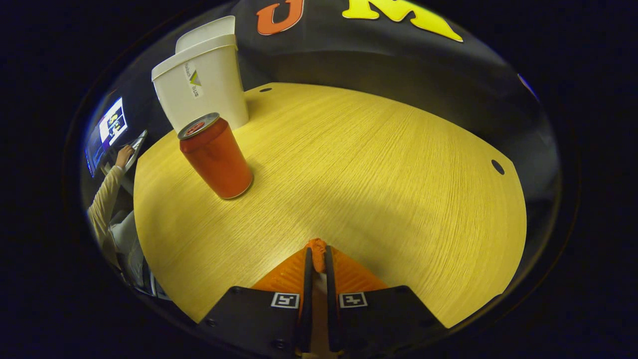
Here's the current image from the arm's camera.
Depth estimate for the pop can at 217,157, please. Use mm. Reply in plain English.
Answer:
The camera sees the pop can at 217,157 at a depth of 131 mm.
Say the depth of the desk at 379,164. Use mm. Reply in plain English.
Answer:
In this image, the depth of the desk at 379,164 is roughly 207 mm.
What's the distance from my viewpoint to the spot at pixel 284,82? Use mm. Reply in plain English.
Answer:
Seen from the camera, the spot at pixel 284,82 lies at a depth of 541 mm.
